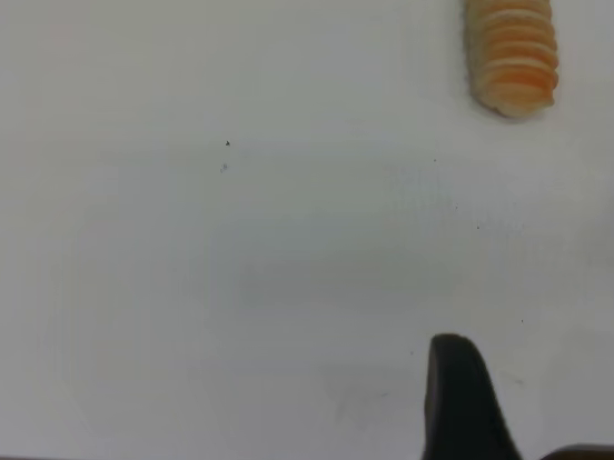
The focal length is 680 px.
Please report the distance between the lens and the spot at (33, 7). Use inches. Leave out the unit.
22.6
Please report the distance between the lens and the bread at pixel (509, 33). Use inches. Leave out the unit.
19.8
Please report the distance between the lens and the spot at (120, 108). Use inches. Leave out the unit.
20.8
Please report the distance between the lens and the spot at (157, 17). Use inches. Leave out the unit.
22.3
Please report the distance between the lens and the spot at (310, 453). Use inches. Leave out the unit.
16.3
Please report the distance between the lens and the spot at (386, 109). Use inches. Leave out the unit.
20.6
